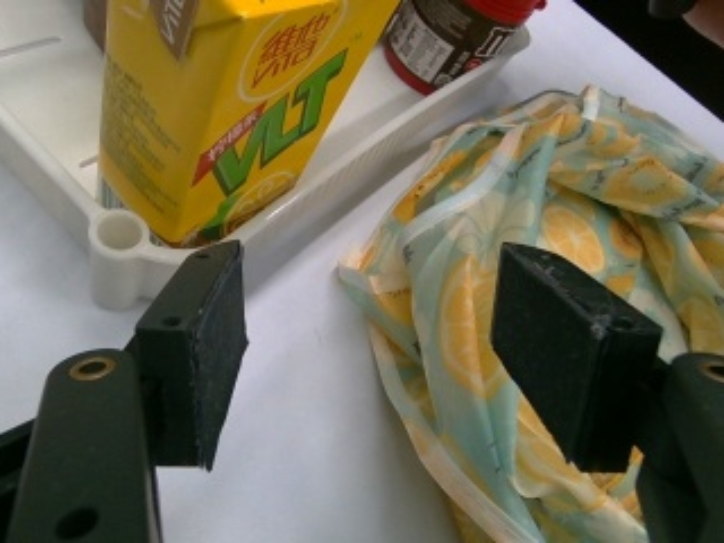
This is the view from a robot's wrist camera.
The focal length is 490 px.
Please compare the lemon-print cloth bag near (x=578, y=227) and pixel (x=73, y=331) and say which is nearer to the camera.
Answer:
pixel (x=73, y=331)
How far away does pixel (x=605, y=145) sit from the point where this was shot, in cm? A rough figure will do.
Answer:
26
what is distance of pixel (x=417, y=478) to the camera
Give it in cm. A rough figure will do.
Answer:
18
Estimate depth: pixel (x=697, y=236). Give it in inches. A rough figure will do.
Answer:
12
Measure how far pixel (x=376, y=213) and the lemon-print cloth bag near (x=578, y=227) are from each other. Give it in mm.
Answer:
141
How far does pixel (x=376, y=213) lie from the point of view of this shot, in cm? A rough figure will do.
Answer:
24
